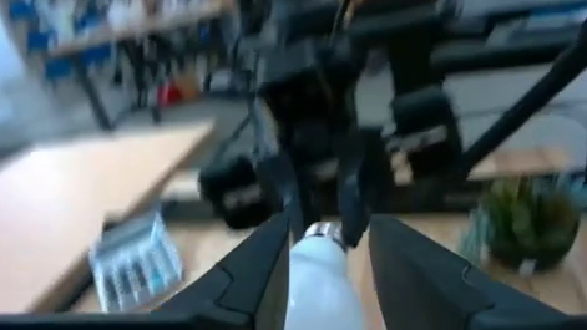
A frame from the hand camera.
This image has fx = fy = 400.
Operator: what is distance of the spot at pixel <175, 157> to the camera
Measure in m. No need to be exact.
Robot: 1.0
Operator: Tell me how far into the scene the spot at pixel <102, 245> sits, measured from the camera. Measure in m. No need to be exact.
Robot: 0.7
Operator: The spot at pixel <206, 65>: more than 1.9 metres from the lens or not?
Robot: Yes
